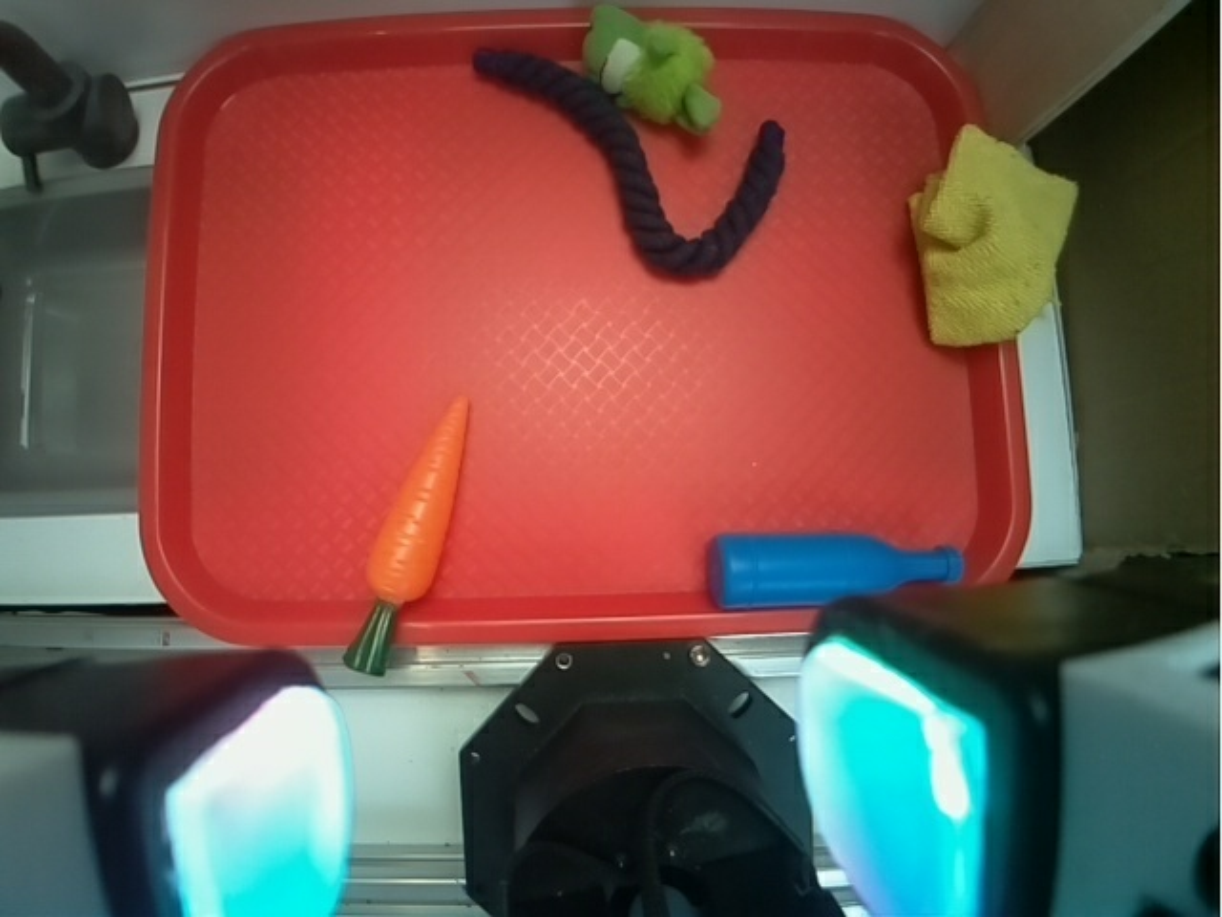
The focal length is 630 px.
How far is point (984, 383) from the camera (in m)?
0.284
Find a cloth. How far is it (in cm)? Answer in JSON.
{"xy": [991, 237], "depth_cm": 25.0}
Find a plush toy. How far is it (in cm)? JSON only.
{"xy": [653, 71], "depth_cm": 27.8}
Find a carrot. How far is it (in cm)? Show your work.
Pixel: (421, 511)
Edge pixels: (360, 671), (468, 401)
Size in pixels = √((468 - 360)² + (671 - 401)²) = 291 px
True size ≈ 12.4 cm
Depth = focal length · true size / size in pixels = 630 · 12.4 / 291 = 26.8 cm
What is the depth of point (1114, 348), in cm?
26.9
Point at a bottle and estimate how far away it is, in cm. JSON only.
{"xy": [812, 568], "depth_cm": 25.7}
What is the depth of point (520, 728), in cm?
26.7
